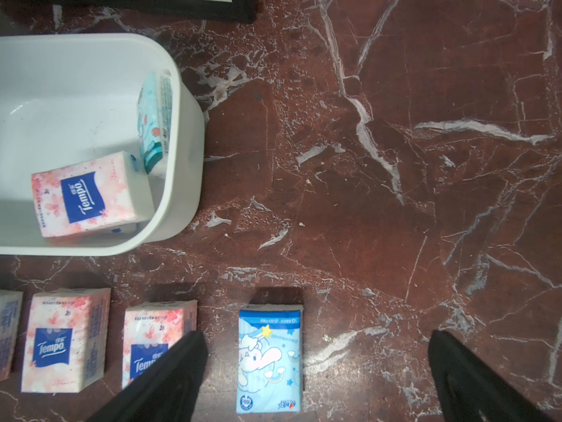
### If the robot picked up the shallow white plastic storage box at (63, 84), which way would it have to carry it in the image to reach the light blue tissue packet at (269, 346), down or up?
down

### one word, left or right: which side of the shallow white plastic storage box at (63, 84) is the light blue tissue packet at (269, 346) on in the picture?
right

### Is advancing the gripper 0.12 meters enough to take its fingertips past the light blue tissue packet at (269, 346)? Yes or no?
yes

